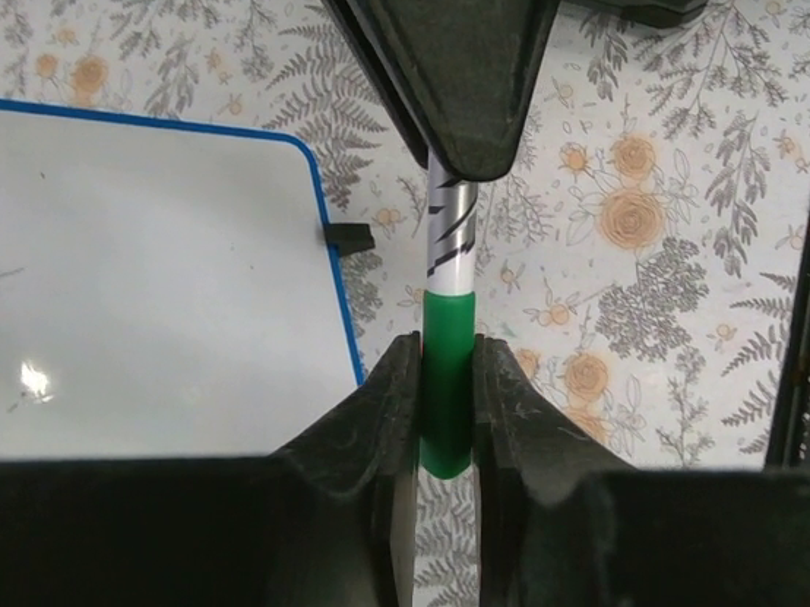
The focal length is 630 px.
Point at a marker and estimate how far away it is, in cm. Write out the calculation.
Pixel: (446, 410)
Edges: (424, 315), (474, 316)
Size in pixels = √((474 - 424)² + (316 - 315)²) = 50 px
Real size ≈ 1.0 cm
Distance = focal length · real size / size in pixels = 630 · 1.0 / 50 = 12.6 cm
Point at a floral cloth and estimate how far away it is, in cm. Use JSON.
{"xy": [141, 15], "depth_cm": 47.5}
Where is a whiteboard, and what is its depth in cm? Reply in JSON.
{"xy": [127, 319], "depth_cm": 30.7}
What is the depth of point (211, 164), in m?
0.36
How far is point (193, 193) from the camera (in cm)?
35.1
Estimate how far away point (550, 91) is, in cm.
42.8
